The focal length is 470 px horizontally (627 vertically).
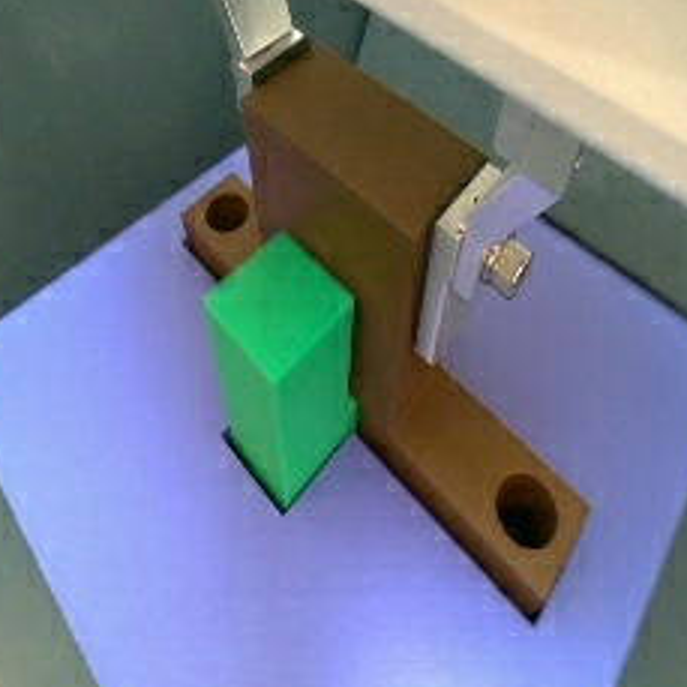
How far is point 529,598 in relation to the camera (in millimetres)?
142

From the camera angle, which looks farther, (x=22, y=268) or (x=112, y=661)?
(x=22, y=268)

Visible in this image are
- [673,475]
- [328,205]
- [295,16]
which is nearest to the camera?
[328,205]

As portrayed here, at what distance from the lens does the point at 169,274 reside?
206 mm

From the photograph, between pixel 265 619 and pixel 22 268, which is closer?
pixel 265 619

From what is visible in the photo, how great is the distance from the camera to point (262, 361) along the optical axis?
120mm

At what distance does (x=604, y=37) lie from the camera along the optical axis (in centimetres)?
6.2

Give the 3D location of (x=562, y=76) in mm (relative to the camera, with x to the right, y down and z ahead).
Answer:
(30, -28, 65)

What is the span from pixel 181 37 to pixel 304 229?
0.21m

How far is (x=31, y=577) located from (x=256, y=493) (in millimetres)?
112

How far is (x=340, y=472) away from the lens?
0.17 metres

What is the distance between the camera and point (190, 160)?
313mm

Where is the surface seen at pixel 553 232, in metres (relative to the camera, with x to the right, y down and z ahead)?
(0.102, -0.041, 0.230)

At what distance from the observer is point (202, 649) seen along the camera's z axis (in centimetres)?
13.6

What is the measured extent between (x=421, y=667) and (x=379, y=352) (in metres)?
0.07

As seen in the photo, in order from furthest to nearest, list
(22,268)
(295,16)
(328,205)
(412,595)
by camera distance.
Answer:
(295,16), (22,268), (412,595), (328,205)

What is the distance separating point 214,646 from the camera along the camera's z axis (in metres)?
0.14

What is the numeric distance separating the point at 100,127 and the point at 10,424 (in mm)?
154

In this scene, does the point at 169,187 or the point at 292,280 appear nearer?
the point at 292,280

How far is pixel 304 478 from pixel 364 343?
44mm

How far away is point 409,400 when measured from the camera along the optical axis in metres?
0.17

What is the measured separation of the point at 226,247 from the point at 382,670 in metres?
0.14

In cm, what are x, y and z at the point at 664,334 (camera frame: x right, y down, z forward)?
(13.7, -0.3, 20.2)
